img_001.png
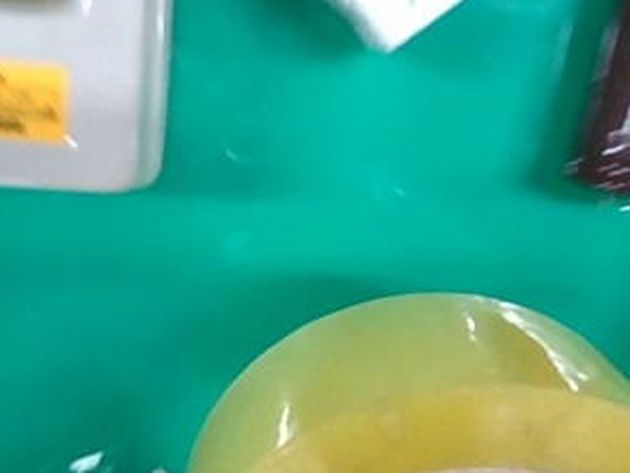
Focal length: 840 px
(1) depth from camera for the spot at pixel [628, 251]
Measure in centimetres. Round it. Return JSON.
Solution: {"result_cm": 22}
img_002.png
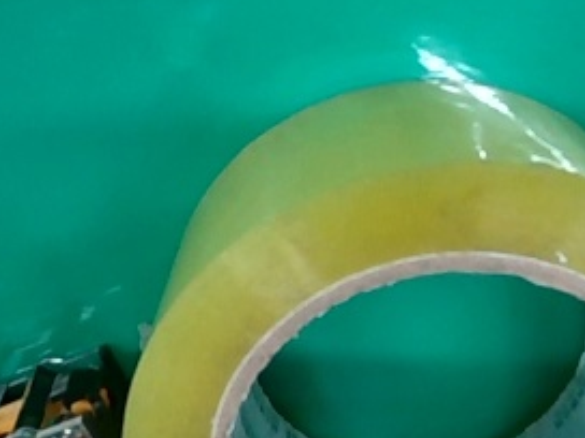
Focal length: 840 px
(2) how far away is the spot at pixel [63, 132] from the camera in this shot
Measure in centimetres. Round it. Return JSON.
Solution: {"result_cm": 17}
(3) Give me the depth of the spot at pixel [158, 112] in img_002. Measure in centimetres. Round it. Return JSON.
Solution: {"result_cm": 16}
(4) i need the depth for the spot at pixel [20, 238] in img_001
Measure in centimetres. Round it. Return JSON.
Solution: {"result_cm": 21}
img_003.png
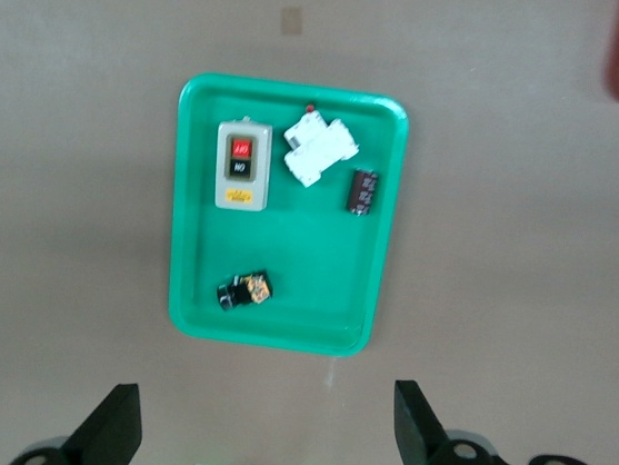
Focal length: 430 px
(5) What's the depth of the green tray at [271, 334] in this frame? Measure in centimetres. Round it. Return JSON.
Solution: {"result_cm": 58}
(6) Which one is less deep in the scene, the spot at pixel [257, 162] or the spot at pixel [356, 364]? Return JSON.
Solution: {"result": "spot at pixel [257, 162]"}
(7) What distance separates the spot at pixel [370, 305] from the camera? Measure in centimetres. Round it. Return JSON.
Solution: {"result_cm": 55}
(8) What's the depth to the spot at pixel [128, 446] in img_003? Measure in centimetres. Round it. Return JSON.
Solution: {"result_cm": 14}
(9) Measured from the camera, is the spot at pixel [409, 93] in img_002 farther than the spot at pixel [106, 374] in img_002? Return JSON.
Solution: {"result": false}
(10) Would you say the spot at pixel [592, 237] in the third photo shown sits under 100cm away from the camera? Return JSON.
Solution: {"result": true}
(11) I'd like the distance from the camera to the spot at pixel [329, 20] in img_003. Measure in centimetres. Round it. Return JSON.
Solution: {"result_cm": 48}
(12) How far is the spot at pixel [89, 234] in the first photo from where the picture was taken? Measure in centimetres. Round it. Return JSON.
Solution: {"result_cm": 21}
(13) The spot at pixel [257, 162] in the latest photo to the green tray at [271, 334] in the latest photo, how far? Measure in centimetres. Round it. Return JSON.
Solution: {"result_cm": 24}
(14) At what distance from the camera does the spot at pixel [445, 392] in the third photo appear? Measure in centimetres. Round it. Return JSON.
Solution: {"result_cm": 62}
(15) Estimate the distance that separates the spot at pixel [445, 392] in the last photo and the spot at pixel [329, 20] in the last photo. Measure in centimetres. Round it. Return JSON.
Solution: {"result_cm": 51}
